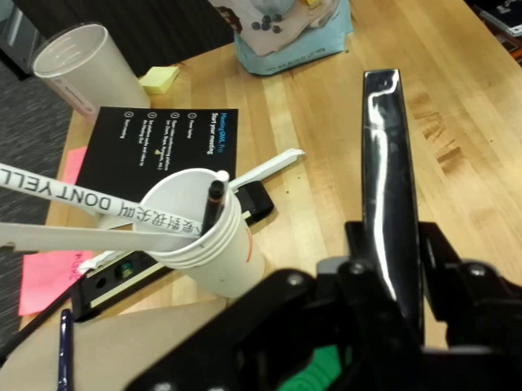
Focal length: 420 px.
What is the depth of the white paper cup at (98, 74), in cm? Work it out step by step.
True size ≈ 8.8 cm
Opposite edges: (62, 97), (124, 58)
Apparent size = √((124 − 62)² + (97 − 58)²) = 73 px
Distance = focal length × true size / apparent size = 420 × 8.8 / 73 = 50.6 cm
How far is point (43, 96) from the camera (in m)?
2.96
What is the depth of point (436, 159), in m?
0.42
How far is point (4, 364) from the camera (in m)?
0.41
